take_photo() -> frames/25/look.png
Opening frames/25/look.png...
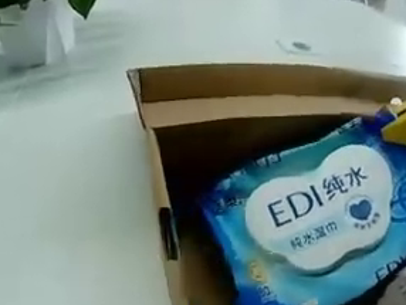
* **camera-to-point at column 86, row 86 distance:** 40 cm.
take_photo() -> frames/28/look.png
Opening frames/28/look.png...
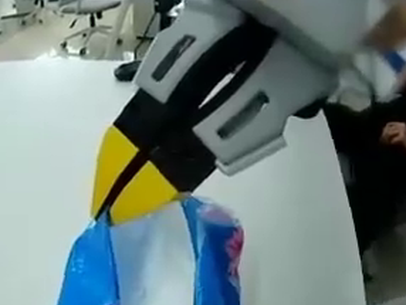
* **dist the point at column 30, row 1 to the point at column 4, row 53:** 121 cm.
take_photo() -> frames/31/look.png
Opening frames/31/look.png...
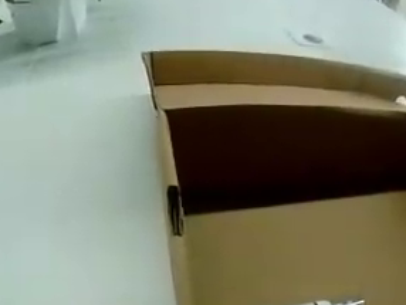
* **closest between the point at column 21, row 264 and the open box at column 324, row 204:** The point at column 21, row 264.
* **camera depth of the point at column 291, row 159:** 24 cm.
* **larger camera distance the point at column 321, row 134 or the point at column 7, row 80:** The point at column 7, row 80.
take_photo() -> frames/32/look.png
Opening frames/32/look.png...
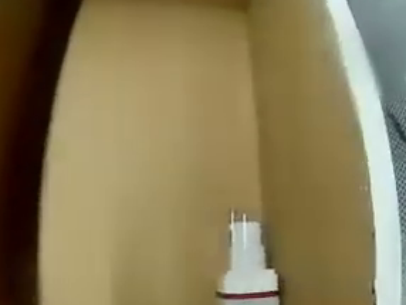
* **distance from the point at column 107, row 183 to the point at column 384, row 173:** 19 cm.
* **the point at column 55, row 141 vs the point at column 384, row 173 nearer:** The point at column 55, row 141.
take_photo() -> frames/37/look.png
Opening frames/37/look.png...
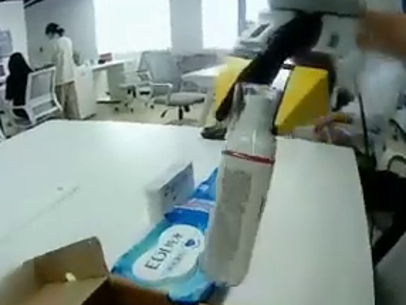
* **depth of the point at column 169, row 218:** 42 cm.
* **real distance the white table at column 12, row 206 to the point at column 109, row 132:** 47 cm.
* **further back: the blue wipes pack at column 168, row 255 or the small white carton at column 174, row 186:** The small white carton.
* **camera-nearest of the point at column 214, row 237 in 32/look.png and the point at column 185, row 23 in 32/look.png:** The point at column 214, row 237 in 32/look.png.
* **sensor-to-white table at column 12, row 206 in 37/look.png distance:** 53 cm.
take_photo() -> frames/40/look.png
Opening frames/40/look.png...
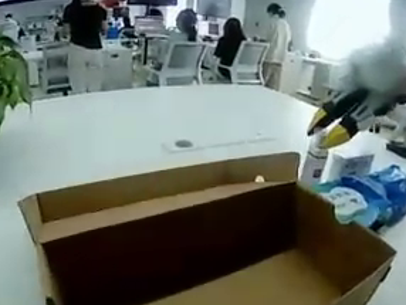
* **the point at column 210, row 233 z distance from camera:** 30 cm.
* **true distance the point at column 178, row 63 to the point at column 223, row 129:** 210 cm.
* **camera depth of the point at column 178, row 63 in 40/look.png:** 270 cm.
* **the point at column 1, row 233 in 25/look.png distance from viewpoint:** 22 cm.
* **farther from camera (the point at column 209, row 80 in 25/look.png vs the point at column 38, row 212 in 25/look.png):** The point at column 209, row 80 in 25/look.png.
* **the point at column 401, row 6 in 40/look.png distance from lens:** 339 cm.
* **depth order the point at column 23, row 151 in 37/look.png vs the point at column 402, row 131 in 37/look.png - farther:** The point at column 402, row 131 in 37/look.png.
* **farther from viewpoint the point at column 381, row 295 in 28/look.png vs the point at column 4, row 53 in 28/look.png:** The point at column 4, row 53 in 28/look.png.
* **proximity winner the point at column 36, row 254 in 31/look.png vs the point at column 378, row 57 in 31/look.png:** The point at column 36, row 254 in 31/look.png.
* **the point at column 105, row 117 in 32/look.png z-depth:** 17 cm.
